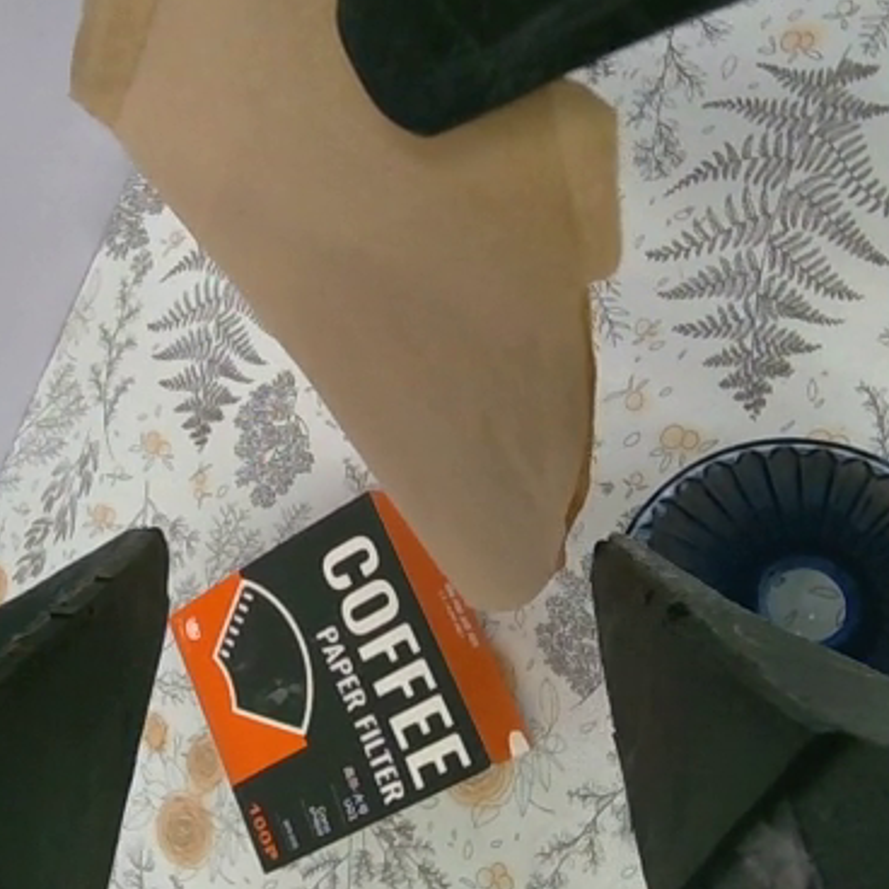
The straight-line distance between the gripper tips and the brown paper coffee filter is 62 mm.
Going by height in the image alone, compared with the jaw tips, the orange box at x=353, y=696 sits lower.
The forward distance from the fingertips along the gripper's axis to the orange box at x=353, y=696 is 97 mm.
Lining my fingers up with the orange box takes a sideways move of 13 mm left.
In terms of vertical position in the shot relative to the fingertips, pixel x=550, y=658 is further down.
